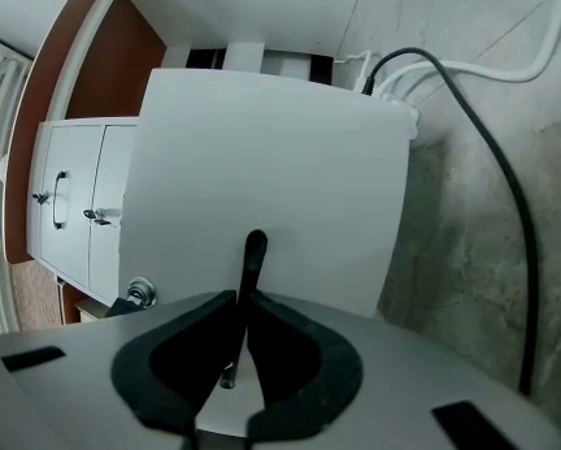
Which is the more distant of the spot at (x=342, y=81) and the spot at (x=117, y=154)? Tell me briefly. I'd go with the spot at (x=342, y=81).
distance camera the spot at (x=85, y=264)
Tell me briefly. About 246 mm from the camera.
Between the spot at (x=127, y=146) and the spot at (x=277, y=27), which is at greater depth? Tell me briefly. The spot at (x=277, y=27) is the farther one.
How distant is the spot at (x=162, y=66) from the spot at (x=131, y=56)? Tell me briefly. Around 189 mm, point to point.
